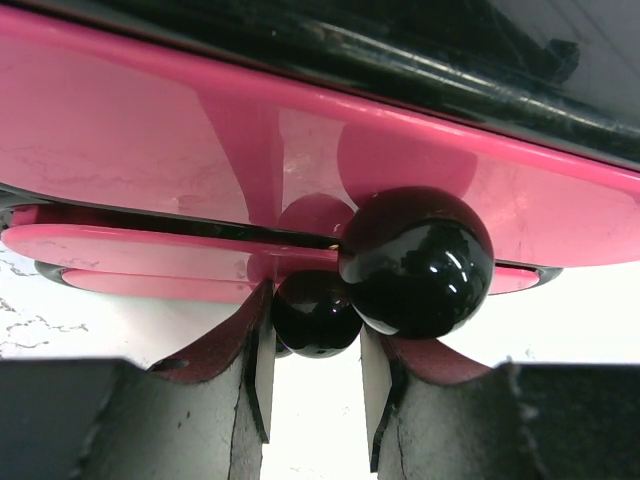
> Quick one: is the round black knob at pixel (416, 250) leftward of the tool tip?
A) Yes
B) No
B) No
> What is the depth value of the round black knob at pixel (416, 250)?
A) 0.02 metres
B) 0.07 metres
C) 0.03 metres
B) 0.07 metres
